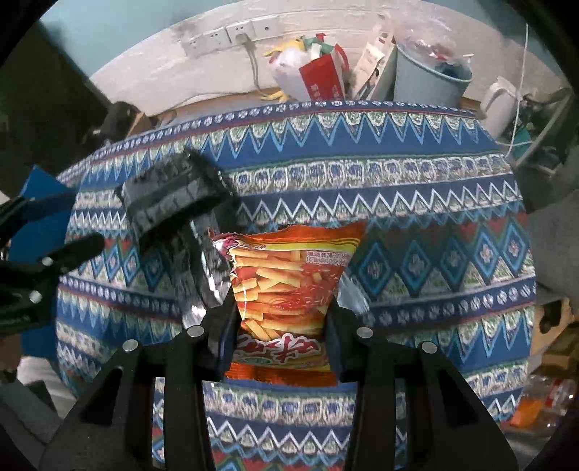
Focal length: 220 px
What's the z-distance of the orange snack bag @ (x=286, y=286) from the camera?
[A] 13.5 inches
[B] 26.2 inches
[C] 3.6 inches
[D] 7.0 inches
C

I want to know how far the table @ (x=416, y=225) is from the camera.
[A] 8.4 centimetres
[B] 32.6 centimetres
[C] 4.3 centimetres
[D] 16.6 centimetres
D

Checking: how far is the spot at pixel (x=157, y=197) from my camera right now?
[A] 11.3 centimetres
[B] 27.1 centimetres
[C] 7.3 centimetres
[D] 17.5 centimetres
D

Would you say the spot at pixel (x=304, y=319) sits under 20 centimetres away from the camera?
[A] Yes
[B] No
A

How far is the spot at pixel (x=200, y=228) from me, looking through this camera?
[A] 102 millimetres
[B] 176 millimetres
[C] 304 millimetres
B

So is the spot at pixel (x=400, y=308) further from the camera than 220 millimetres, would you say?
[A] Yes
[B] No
B

